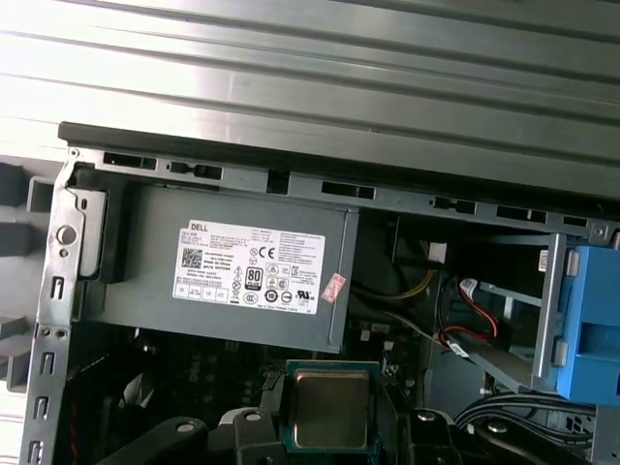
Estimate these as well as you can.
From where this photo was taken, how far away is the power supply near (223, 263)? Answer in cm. The power supply near (223, 263) sits about 20.5cm away.
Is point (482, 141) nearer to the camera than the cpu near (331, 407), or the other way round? The cpu near (331, 407) sits closer.
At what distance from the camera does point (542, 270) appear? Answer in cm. 21.9cm or so.
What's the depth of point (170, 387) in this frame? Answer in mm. Somewhere near 346mm.
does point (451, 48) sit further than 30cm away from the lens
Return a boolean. true
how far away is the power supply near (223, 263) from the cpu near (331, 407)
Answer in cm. Best guess: 9.3cm.
